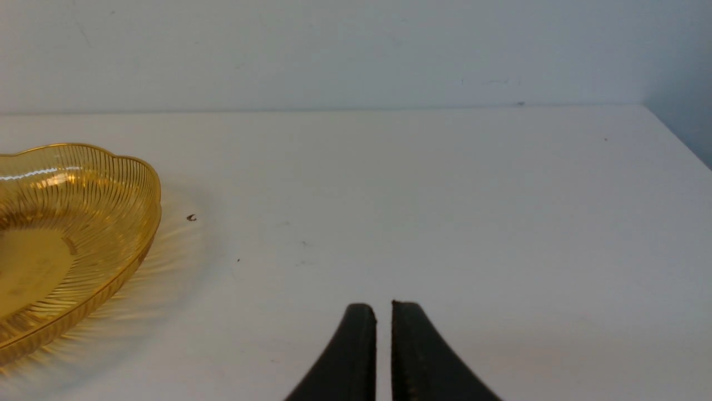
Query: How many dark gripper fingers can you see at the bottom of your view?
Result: There are two dark gripper fingers.
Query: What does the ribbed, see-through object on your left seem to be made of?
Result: It seems to be made of amber-tinted glass or clear plastic.
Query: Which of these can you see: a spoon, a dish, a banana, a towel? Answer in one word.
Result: Dish
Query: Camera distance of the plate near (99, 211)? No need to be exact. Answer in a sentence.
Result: Measured from the camera, the plate near (99, 211) is 41 cm away.
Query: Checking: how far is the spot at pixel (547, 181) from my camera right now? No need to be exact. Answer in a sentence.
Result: The camera depth at the spot at pixel (547, 181) is 45 cm.
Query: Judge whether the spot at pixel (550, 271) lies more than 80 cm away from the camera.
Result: no
